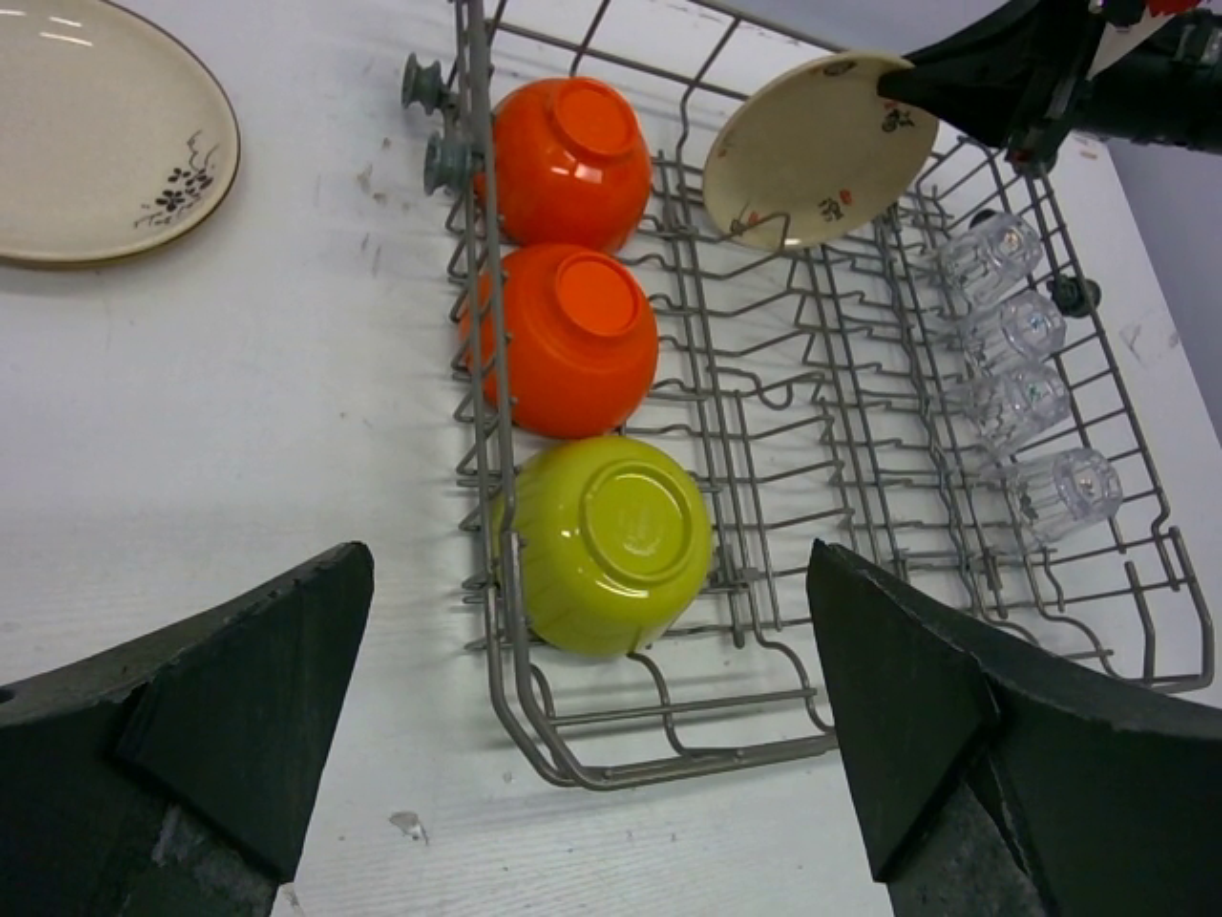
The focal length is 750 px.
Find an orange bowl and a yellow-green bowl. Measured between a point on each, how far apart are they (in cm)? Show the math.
Orange bowl: at (579, 316), depth: about 36.3 cm
Yellow-green bowl: at (613, 520), depth: about 34.2 cm
Offset in the image plane: about 9.9 cm
Depth offset = 36.3 - 34.2 = 2.1 cm
Straight-line distance = sqrt(offset in the image plane^2 + depth offset^2) = sqrt(9.9^2 + 2.1^2) = 10.1 cm
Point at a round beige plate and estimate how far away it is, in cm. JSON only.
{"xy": [121, 128], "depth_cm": 35.8}
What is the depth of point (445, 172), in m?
0.341
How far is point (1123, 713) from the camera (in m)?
0.064
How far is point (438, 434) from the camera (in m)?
0.381
